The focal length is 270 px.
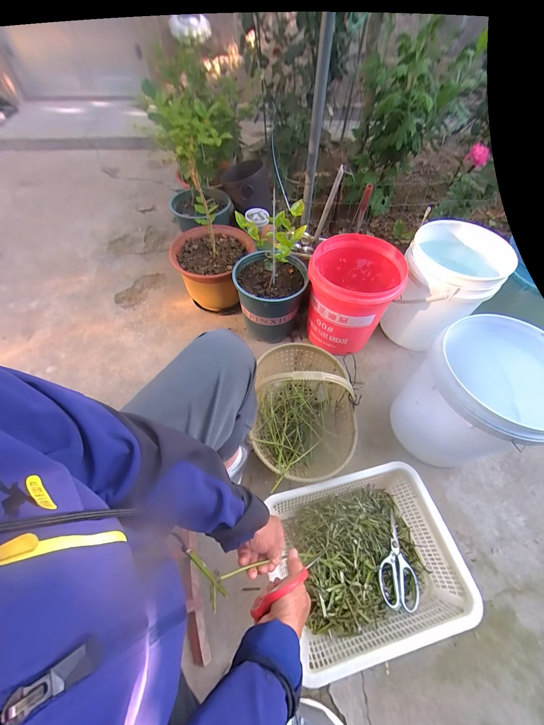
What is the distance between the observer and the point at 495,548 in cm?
72.0

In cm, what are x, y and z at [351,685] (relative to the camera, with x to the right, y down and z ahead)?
(16.8, 68.4, 57.9)

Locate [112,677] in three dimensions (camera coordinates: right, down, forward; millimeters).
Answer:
(-79, 156, 136)

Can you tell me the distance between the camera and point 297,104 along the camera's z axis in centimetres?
134.7

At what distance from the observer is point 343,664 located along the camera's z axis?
511 mm

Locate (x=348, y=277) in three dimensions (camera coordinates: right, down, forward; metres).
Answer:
(0.572, -0.636, 2.042)

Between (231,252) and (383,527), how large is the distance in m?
1.002

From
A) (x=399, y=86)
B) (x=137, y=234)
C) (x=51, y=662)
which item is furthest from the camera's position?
(x=137, y=234)

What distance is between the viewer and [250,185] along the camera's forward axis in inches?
40.94

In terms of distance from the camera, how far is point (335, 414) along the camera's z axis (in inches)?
33.54

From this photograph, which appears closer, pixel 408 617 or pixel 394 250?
pixel 408 617

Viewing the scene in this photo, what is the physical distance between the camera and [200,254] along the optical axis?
1033mm

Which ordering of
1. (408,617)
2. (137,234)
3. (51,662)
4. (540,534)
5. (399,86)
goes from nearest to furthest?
1. (51,662)
2. (408,617)
3. (540,534)
4. (399,86)
5. (137,234)

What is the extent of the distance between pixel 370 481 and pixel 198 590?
0.496 m

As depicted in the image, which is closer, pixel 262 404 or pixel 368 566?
pixel 368 566

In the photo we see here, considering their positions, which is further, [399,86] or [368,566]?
[399,86]

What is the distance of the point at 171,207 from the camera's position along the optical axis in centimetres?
110.1

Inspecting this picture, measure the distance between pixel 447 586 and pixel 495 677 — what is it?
0.609ft

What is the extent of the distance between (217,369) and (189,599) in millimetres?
568

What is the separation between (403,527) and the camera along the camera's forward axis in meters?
0.721

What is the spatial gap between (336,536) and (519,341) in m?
0.671

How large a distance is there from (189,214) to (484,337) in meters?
1.142

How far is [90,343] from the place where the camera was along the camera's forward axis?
1.085 metres
